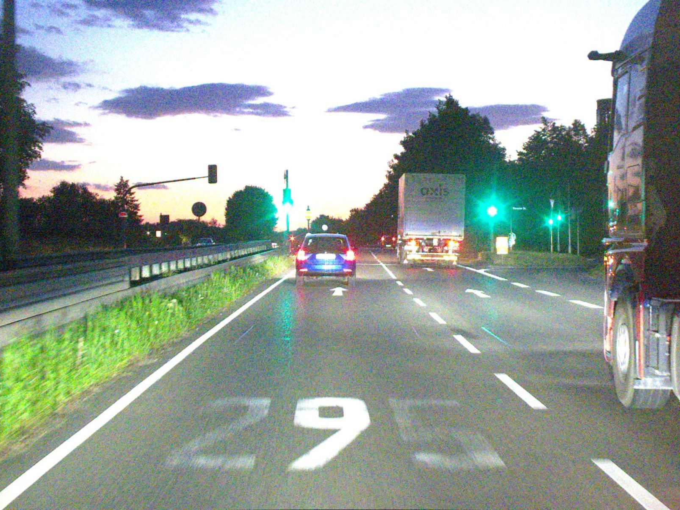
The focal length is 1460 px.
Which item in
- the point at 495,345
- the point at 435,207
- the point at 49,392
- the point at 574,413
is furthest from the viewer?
the point at 435,207

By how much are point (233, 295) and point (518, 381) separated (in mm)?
14143

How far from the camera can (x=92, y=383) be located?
527 inches

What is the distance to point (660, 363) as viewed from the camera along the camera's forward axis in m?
11.6

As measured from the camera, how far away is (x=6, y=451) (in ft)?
32.2

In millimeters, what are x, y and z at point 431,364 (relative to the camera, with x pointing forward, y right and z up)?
(17046, 1069, -1273)

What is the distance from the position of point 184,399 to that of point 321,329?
9697 millimetres

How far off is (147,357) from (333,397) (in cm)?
367

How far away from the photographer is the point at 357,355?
18.0m

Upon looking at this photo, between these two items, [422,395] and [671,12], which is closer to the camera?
[671,12]

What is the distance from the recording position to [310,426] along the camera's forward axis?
1155 cm

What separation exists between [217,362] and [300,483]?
8.31 meters

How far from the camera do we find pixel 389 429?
37.3 ft

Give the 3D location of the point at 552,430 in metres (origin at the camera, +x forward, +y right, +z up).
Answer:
(11.38, 1.66, -1.36)

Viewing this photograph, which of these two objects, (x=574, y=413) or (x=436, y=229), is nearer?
(x=574, y=413)

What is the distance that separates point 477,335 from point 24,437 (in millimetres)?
12297

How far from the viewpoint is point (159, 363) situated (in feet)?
54.5

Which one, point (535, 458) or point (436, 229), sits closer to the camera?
point (535, 458)

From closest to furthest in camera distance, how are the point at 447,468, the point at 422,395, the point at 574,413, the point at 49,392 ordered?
the point at 447,468, the point at 49,392, the point at 574,413, the point at 422,395

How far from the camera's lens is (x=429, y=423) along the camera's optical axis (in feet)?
38.8

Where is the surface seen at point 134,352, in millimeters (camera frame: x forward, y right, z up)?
(15797, -2224, -1057)

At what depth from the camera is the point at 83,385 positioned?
12996 millimetres

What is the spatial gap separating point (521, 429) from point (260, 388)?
3.73 metres
